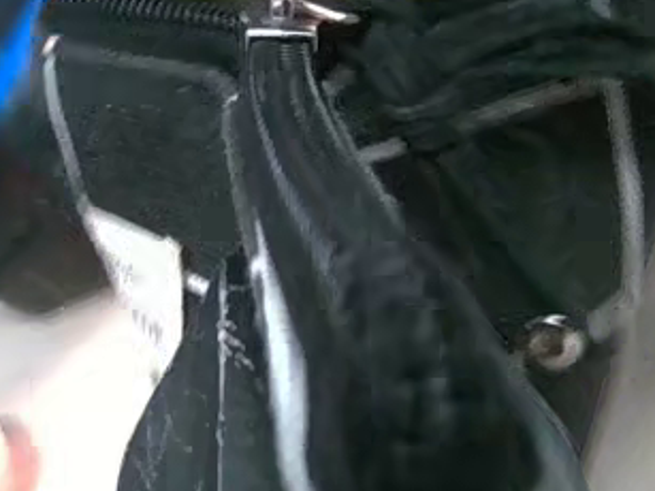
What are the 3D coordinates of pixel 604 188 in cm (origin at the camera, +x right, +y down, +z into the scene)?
(3.6, -0.7, 11.3)

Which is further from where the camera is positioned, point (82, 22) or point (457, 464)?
point (82, 22)

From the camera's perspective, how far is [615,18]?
0.101 metres

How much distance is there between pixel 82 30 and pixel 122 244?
30 mm

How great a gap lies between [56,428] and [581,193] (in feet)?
1.120

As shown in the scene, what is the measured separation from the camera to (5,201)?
417mm

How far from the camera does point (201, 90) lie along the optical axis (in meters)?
0.101

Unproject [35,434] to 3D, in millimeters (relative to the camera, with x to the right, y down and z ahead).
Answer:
(-146, 95, 411)

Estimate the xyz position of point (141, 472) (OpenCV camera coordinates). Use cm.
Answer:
(-1.5, 1.9, 6.8)

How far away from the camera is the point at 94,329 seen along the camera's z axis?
0.443 meters

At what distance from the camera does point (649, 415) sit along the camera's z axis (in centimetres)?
18.0

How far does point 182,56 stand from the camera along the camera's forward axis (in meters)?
0.101

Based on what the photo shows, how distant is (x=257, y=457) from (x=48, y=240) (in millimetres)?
407

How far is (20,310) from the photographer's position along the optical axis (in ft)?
1.786

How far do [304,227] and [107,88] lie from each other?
0.052m

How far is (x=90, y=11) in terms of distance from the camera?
0.341ft

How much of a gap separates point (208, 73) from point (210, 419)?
1.86 inches

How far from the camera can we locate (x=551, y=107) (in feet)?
0.340
